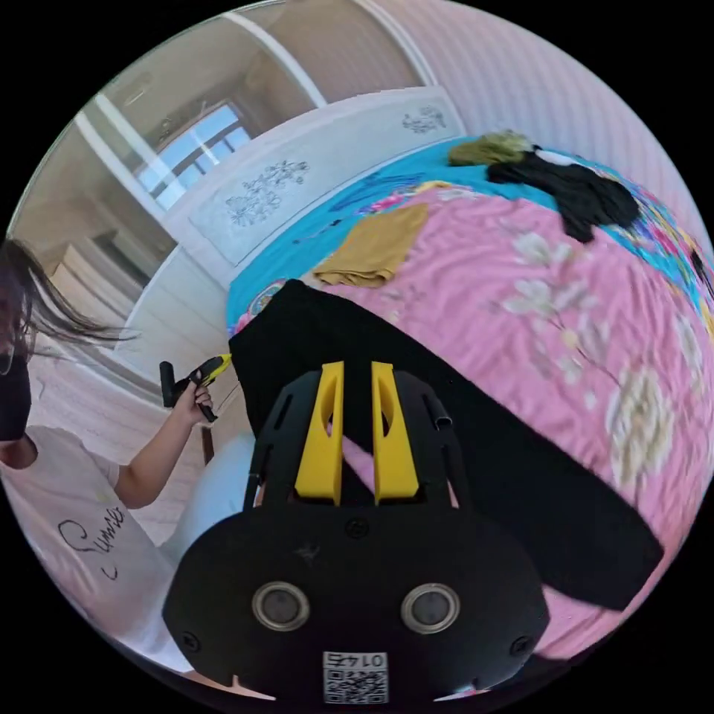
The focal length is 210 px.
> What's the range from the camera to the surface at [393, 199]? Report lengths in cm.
Approximately 64.2 centimeters
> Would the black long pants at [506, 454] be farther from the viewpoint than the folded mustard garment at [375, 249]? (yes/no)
No
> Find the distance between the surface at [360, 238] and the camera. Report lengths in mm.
Approximately 545 millimeters
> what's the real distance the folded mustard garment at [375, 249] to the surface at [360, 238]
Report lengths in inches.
Approximately 4.3 inches
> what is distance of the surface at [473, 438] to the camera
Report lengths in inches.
Approximately 9.0 inches
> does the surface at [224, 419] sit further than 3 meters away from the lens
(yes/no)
No
